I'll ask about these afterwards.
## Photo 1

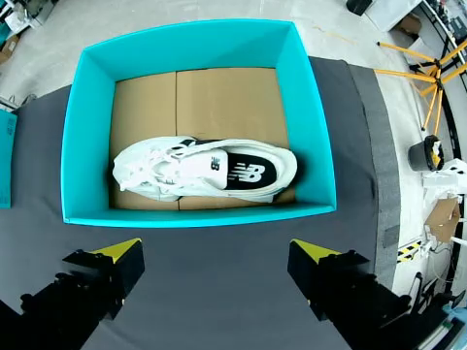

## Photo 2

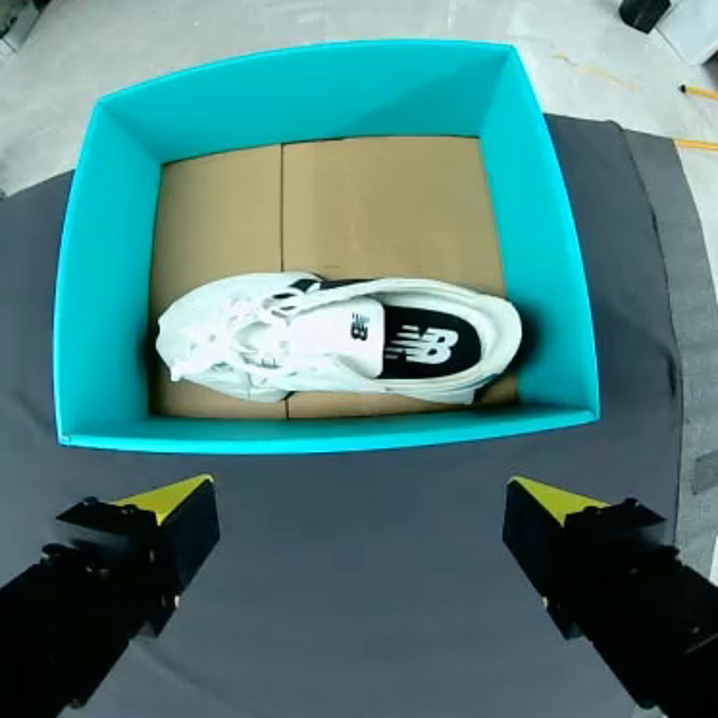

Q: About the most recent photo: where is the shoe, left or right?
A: left
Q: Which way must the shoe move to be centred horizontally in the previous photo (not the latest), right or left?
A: right
